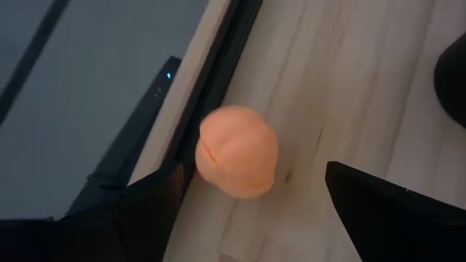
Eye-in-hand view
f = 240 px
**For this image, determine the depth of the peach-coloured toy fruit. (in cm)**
12.8

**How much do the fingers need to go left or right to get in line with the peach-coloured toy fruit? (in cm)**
left: 0.9

